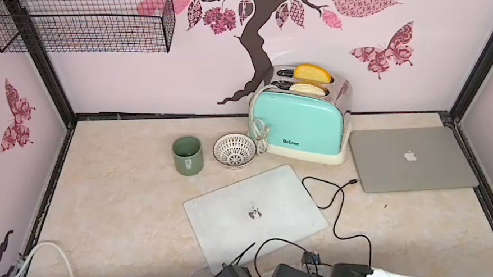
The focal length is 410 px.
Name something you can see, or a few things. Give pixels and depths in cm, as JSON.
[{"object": "white patterned small bowl", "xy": [233, 150], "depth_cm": 113.2}, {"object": "mint green toaster", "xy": [305, 119], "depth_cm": 102.2}, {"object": "green ceramic mug", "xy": [188, 151], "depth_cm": 108.5}, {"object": "white toaster cord", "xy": [260, 133], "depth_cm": 104.5}, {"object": "yellow bread slice", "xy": [302, 72], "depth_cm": 106.7}, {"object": "silver grey laptop", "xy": [386, 160], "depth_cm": 111.5}]
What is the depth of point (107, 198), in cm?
105.6
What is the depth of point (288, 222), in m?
1.00
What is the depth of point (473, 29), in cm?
107.6
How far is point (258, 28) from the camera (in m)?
1.07
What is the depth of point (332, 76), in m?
1.06
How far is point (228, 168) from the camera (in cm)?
107.9
